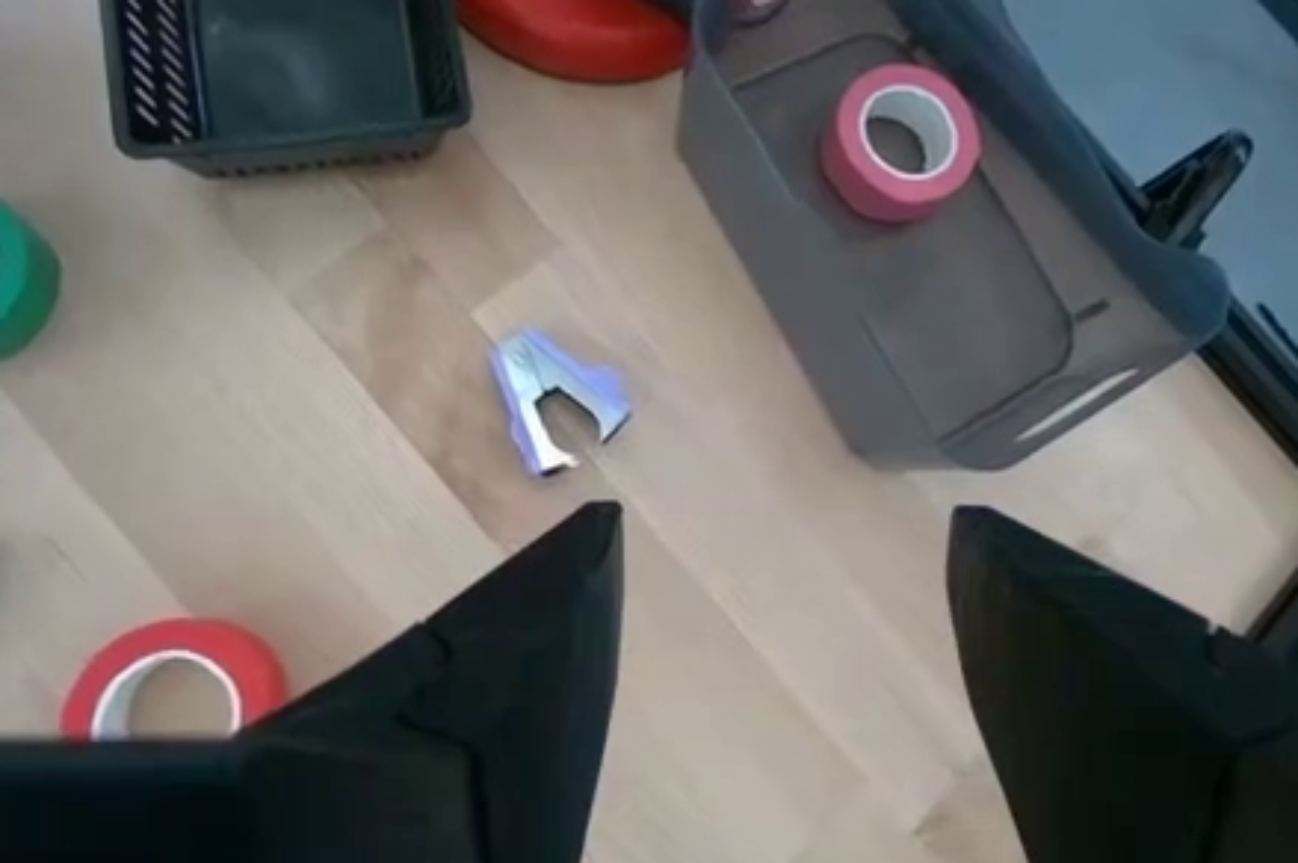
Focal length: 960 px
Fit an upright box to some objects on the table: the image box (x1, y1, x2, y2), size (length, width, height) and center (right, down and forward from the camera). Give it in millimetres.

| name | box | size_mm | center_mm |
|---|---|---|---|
| purple staple remover | [491, 328, 630, 476] | [54, 44, 21] | [-33, -14, 365] |

